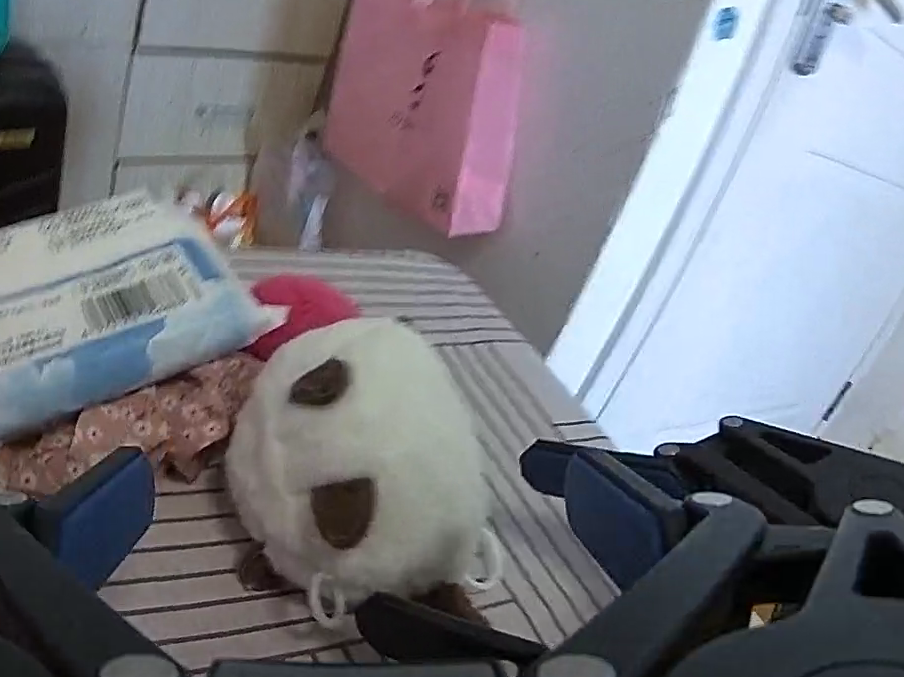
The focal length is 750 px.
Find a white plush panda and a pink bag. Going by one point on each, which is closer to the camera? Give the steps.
White plush panda: at (357, 482), depth ≈ 18.9 cm
Pink bag: at (424, 113), depth ≈ 90.0 cm
Depths: 18.9 < 90.0
Answer: white plush panda
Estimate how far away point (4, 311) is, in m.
0.226
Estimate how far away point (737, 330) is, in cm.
98.0
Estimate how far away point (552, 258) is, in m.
0.836
